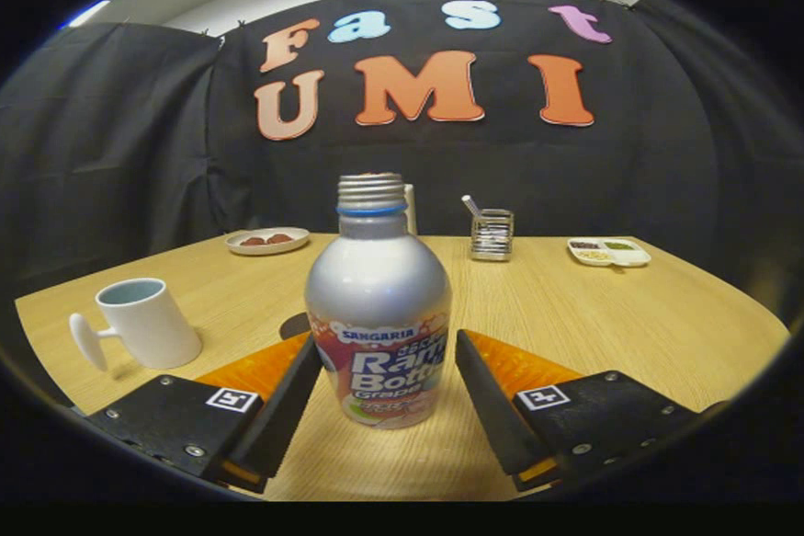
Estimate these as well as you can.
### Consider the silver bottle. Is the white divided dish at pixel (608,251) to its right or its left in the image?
right

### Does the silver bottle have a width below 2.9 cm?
nope

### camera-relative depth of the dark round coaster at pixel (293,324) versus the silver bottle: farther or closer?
farther

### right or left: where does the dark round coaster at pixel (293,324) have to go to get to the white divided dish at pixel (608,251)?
right

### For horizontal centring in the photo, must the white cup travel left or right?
right

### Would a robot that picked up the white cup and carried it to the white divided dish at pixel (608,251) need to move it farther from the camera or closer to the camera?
farther

